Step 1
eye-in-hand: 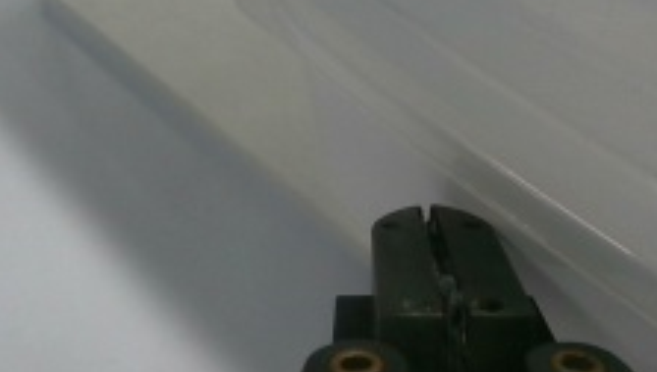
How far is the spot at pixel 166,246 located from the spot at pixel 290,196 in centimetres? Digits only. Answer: 3.8
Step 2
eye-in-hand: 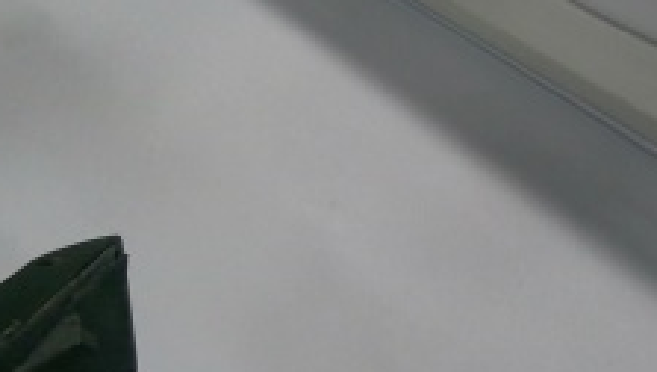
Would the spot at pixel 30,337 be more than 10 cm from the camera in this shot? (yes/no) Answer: no
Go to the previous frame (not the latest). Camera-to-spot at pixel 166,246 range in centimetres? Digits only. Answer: 18.0
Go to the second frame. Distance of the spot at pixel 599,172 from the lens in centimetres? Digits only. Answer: 21.4
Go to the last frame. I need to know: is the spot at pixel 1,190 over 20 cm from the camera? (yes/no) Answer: yes
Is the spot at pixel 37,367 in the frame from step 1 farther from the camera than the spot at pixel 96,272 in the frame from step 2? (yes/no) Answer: yes
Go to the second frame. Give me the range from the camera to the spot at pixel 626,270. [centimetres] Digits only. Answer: 18.9
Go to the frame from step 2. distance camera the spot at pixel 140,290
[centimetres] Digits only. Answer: 20.8
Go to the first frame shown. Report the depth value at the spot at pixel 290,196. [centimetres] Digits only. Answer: 17.1
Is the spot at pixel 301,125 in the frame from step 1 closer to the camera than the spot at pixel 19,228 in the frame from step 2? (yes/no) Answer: yes
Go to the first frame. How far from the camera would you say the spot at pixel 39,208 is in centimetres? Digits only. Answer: 19.3
